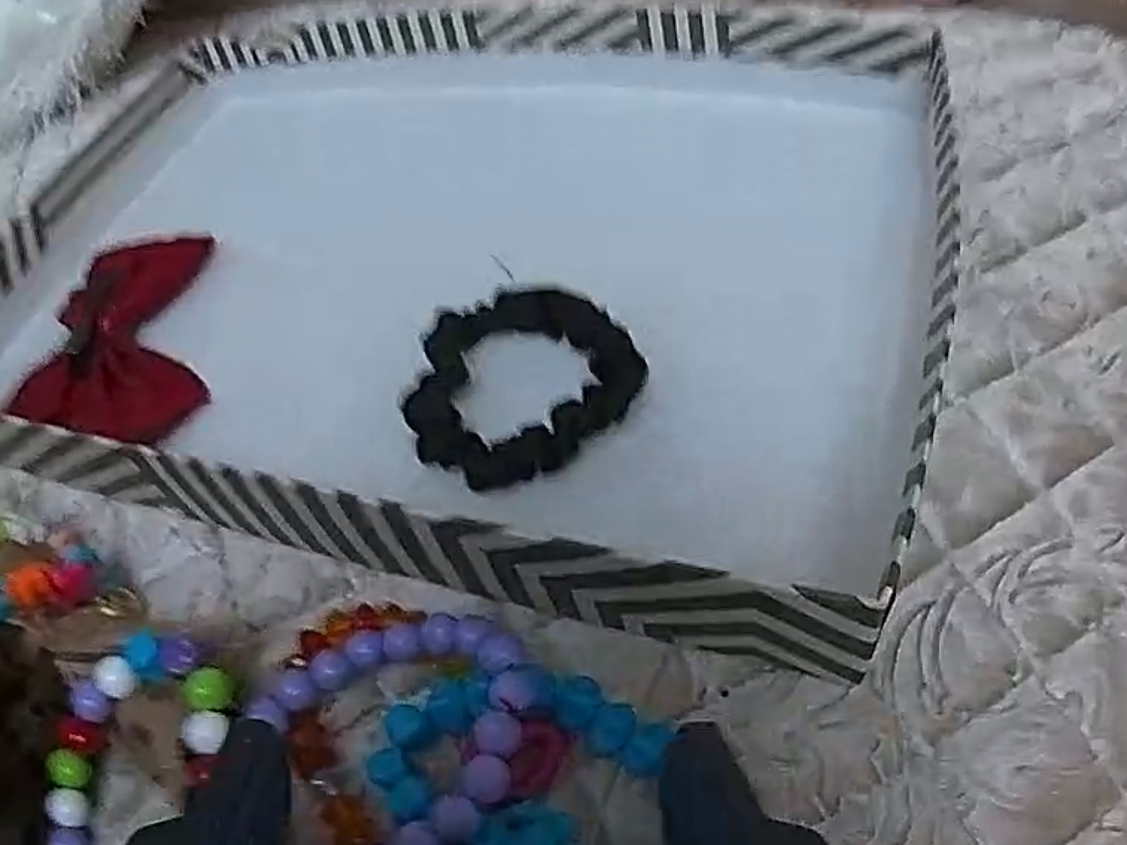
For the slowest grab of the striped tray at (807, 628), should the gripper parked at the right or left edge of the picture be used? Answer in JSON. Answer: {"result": "left"}
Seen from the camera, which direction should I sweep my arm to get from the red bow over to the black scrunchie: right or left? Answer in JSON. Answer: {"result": "right"}
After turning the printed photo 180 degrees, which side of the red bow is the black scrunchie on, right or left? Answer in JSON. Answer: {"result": "left"}
